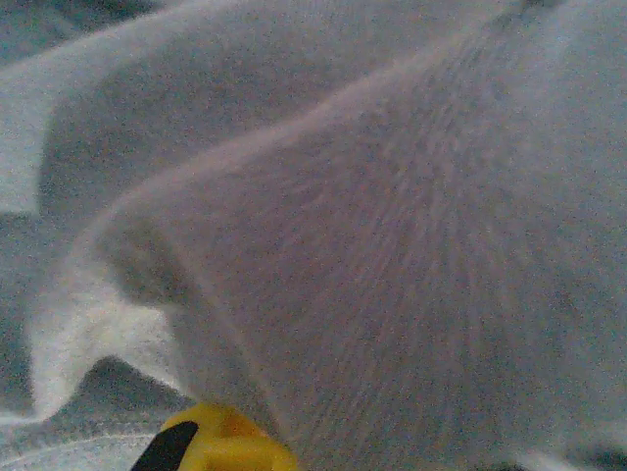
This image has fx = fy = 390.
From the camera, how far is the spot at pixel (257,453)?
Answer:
Approximately 60 mm.
